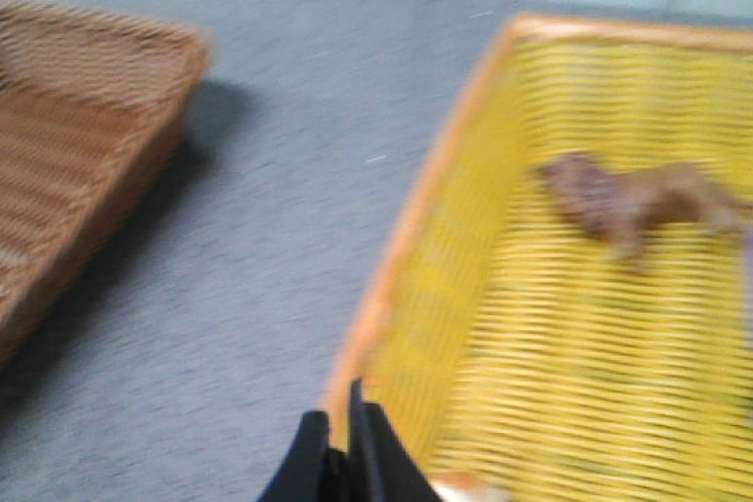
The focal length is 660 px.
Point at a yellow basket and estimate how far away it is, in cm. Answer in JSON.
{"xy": [527, 363], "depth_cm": 34.2}
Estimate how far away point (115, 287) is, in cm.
41.8
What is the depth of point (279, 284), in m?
0.404
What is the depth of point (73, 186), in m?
0.463
